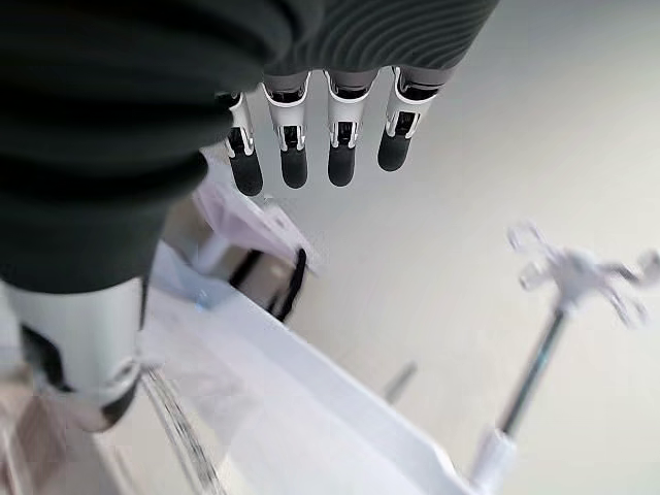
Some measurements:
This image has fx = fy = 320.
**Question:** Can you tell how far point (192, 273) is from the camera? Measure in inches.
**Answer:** 19.1

